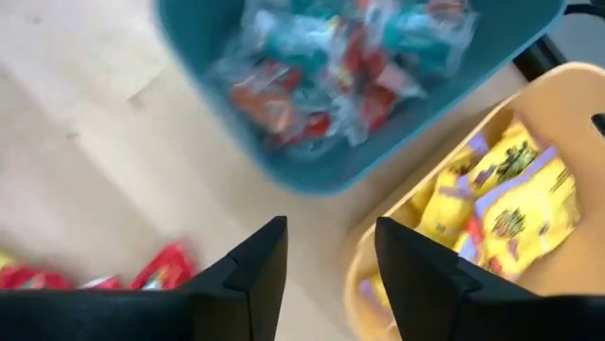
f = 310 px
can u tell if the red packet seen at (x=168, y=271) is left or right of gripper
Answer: Left, as far as I can tell.
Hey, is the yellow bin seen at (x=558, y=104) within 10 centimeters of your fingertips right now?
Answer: no
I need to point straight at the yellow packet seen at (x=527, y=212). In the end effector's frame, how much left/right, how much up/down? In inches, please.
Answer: Shift 5.7 inches right and 1.8 inches down.
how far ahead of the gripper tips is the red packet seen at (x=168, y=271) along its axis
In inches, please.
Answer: Roughly 3.2 inches ahead of the tips.
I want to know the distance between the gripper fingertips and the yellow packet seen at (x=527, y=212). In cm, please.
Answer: Something like 17.8 centimeters.
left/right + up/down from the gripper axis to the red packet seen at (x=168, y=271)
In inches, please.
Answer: You'd move 4.2 inches left and 3.4 inches down.
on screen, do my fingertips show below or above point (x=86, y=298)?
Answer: In the shot, the fingertips are above point (x=86, y=298).
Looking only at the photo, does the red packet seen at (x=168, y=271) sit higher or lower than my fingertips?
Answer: In the photo, the red packet seen at (x=168, y=271) appears lower than the fingertips.
